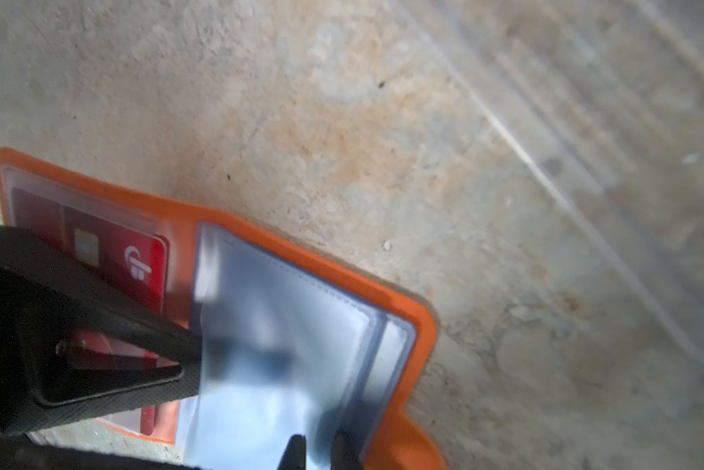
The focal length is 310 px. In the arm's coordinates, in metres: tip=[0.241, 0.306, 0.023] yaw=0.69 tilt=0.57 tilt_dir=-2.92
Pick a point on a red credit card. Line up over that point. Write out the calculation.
Red credit card: pixel (125, 255)
Spot straight below the gripper: (324, 430)
Gap right in the image ≈ -0.063 m
Gap up in the image ≈ 0.053 m
Image right, in the arm's axes = (cos(yaw), sin(yaw)) = (cos(0.69), sin(0.69)) = (0.771, 0.637)
Image up, in the arm's axes = (-sin(yaw), cos(yaw)) = (-0.637, 0.771)
Move = gap right · image right + gap up · image up = -0.063 · (0.771, 0.637) + 0.053 · (-0.637, 0.771) = (-0.082, 0.001) m
Target = tip + move = (0.241, 0.306) + (-0.082, 0.001) = (0.159, 0.307) m
Length of the move = √((-0.082)² + 0.001²) = 0.082 m
Lined up before moving (within 0.02 m)? 0.082 ≥ 0.02, so no
